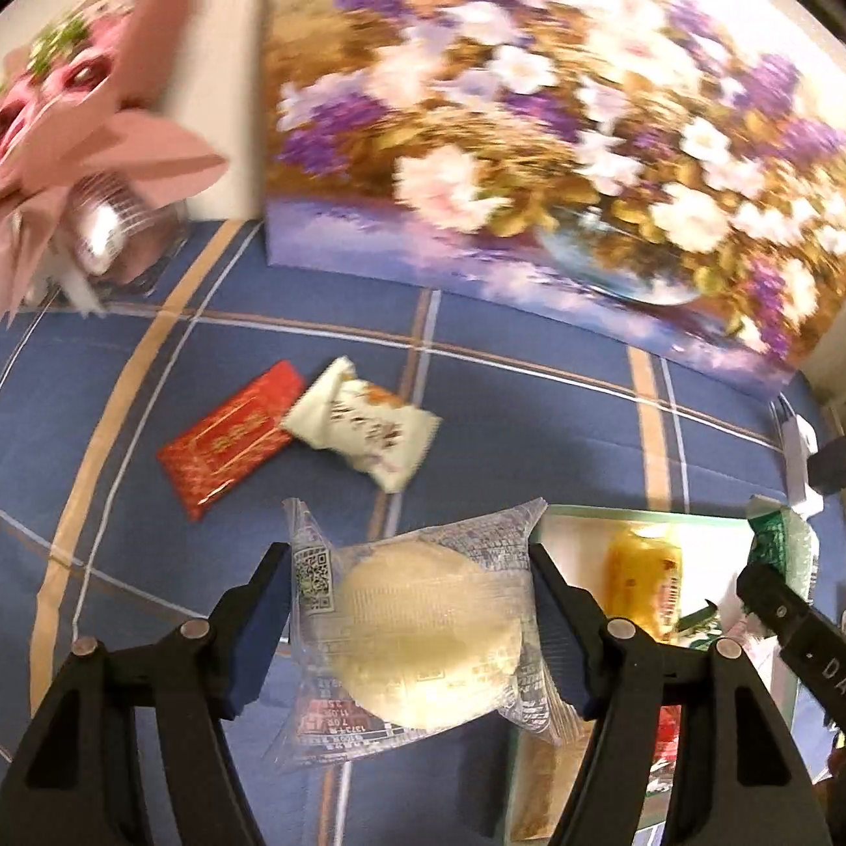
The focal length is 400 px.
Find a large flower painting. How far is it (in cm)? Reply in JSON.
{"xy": [568, 170], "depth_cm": 22.4}
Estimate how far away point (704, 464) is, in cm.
28.6
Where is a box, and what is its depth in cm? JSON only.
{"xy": [614, 516], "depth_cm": 23.0}
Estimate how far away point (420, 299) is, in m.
0.328
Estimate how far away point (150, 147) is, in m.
0.161
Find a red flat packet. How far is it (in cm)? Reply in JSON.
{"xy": [230, 446], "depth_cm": 24.4}
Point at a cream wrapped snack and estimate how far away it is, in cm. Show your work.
Position in the image: (363, 430)
Endpoints: (307, 389), (421, 463)
Size in pixels = √((421 - 307)² + (463 - 389)²) = 136 px
Actual size ≈ 9.0 cm
Distance from the camera = focal length · actual size / size in pixels = 400 · 9.0 / 136 = 26.5 cm
